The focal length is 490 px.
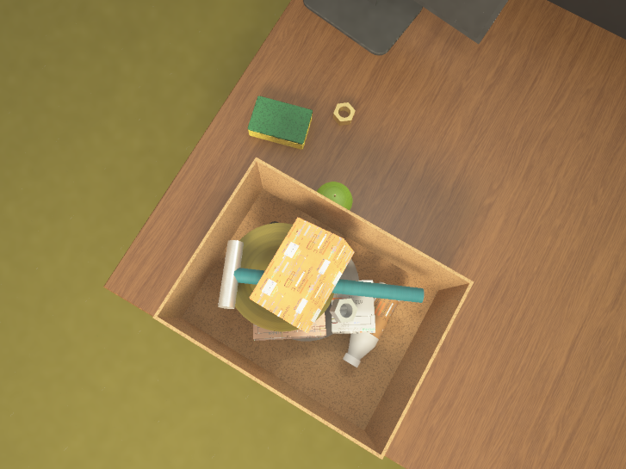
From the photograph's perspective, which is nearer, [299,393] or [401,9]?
[299,393]

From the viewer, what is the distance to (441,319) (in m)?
0.807

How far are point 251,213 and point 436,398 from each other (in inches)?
19.19

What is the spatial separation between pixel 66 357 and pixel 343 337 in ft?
3.577

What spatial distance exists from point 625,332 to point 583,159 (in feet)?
1.132

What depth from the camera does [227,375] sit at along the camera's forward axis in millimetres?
1571

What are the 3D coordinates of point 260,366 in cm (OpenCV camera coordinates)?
(-9.7, 24.1, 89.4)

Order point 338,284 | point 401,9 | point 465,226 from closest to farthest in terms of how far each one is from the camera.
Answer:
point 338,284
point 465,226
point 401,9

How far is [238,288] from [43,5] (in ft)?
5.289

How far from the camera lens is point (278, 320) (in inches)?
32.03

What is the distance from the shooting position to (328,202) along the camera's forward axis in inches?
30.99

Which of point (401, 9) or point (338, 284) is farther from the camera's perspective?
point (401, 9)

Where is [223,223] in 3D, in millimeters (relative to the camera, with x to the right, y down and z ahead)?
(-150, -19, 809)

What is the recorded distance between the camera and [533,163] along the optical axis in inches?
39.00

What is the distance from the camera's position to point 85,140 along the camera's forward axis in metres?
1.693

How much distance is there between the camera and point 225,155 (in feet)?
3.173

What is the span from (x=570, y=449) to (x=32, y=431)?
58.96 inches

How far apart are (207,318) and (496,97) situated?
735 millimetres

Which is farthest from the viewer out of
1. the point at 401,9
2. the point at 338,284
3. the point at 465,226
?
the point at 401,9

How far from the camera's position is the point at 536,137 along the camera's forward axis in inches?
39.43

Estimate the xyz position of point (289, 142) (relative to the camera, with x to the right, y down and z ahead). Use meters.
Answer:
(-0.046, -0.181, 0.952)

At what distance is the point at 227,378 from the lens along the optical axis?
1569 millimetres
